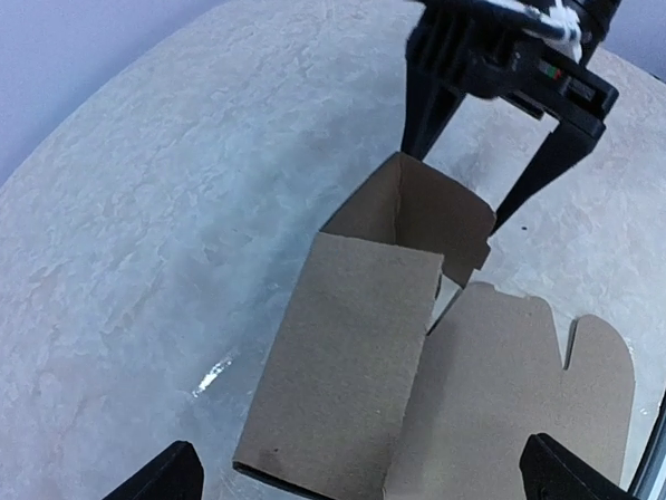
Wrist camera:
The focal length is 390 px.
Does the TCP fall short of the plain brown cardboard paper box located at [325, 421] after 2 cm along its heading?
Yes.
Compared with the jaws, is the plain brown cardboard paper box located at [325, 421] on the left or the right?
Going by the photo, left.
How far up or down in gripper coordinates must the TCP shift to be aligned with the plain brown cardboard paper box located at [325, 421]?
Move the gripper 2.2 cm down.
